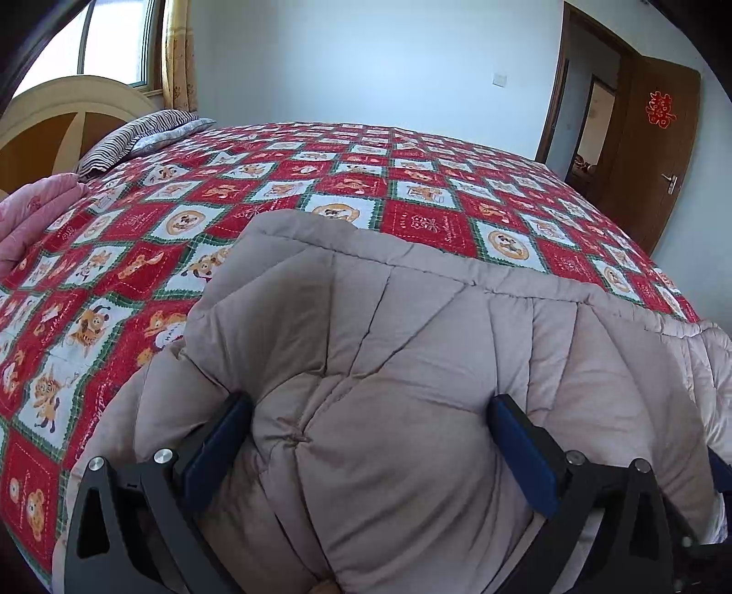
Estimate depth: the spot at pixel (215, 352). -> 9.6 cm
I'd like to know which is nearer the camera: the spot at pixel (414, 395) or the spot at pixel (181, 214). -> the spot at pixel (414, 395)
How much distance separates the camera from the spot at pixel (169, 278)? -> 20.6 cm
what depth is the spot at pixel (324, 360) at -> 10.4 cm
